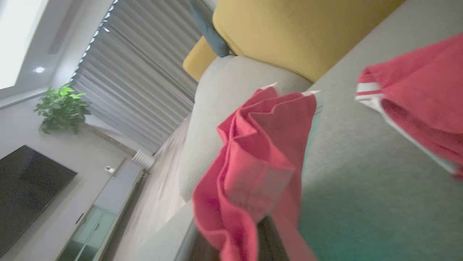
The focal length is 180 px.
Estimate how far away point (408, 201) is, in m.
0.119
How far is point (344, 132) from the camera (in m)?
0.191
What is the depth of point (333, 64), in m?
0.410
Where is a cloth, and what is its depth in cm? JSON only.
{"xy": [409, 87], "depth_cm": 12.5}
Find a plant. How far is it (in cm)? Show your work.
Pixel: (63, 108)
Edge pixels: (46, 133), (73, 94)
Apparent size = sqrt((73 - 46)**2 + (133 - 94)**2) = 47 px
Physical size ~ 73.1 cm
Distance = focal length * physical size / apparent size = 180 * 73.1 / 47 = 280.0 cm
